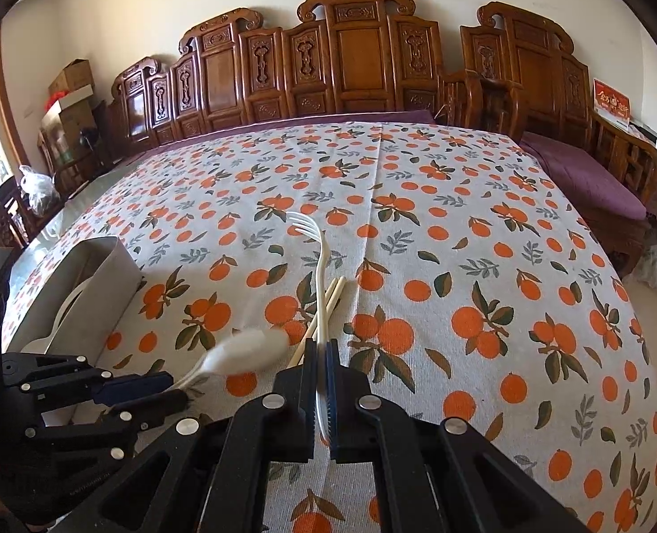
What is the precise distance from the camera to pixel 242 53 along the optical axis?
3.275ft

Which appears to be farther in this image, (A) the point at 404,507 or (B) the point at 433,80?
(B) the point at 433,80

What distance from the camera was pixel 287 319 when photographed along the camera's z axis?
0.640 ft

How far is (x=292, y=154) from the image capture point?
1.442 feet

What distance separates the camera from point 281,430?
0.07 m

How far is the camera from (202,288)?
0.749 feet

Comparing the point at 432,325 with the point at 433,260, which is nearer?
the point at 432,325

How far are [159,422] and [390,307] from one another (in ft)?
0.57

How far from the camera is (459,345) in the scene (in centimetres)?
16.2

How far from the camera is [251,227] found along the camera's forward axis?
287 mm

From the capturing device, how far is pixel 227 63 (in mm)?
1035

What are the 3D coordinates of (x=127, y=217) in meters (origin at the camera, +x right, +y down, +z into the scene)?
(-0.349, -0.091, 0.380)

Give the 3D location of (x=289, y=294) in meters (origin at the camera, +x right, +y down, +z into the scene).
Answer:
(-0.031, 0.022, 0.212)

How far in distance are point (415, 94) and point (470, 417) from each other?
1209mm

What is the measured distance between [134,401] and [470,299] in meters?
0.24

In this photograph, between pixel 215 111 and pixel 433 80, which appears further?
pixel 215 111

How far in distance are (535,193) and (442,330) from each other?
0.922ft

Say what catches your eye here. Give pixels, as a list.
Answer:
- fork [318,265]
